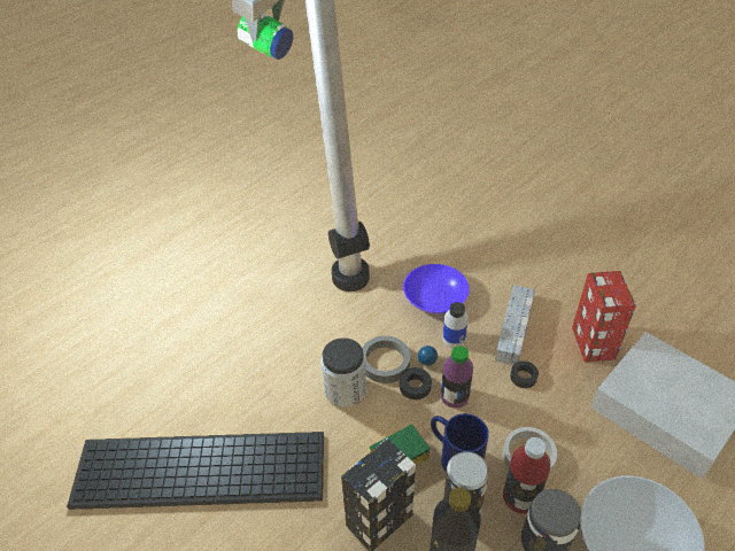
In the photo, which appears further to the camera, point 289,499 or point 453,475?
point 289,499

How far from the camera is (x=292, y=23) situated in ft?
7.901

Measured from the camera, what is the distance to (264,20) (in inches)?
63.60

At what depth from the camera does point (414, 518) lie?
119.8cm

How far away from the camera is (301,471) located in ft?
4.080

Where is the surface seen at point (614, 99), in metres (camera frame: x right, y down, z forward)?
(0.711, -0.507, 2.054)

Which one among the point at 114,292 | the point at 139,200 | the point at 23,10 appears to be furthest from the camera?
the point at 23,10

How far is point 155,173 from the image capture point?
73.12 inches

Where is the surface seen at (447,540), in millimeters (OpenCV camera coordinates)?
(115, 381, 1028)

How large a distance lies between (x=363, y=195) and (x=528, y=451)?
2.849 feet

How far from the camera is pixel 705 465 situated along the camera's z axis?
1210 mm

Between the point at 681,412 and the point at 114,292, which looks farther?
the point at 114,292

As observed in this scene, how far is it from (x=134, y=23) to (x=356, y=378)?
1726 millimetres

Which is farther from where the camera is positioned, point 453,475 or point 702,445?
point 702,445

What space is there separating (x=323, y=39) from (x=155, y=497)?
830 mm

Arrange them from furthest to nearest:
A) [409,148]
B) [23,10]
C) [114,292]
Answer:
[23,10] → [409,148] → [114,292]

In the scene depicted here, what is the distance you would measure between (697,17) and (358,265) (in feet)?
5.361

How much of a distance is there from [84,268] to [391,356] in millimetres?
738

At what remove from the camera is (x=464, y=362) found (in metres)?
1.265

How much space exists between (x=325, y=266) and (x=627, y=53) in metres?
1.288

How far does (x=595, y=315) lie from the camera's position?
4.372 feet

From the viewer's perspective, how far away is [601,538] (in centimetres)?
116.2

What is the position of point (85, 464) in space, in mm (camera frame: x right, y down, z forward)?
(-498, 333, 1261)
